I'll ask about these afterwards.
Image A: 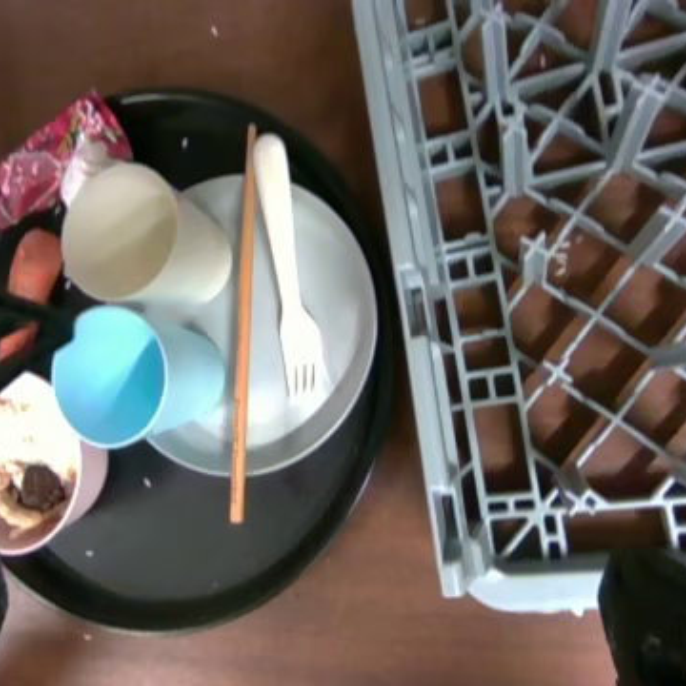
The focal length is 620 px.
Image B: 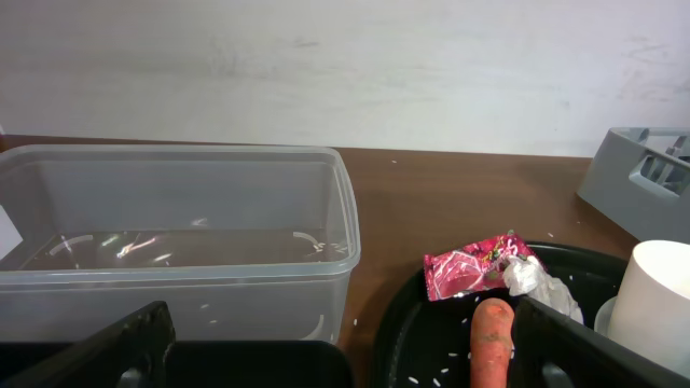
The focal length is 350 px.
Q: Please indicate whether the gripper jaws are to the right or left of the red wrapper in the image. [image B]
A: left
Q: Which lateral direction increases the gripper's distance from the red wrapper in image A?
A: right
